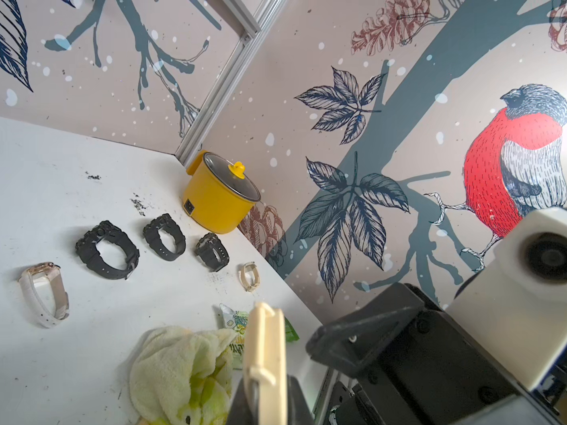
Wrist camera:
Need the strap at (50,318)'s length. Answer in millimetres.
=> Best guess, 70 mm.
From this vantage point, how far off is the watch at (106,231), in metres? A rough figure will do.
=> Its depth is about 0.38 m.
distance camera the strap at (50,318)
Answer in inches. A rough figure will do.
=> That's 11 in.
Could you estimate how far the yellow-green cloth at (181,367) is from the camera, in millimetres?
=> Estimated at 298 mm.
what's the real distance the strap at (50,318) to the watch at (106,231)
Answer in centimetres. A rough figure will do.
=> Approximately 13 cm.
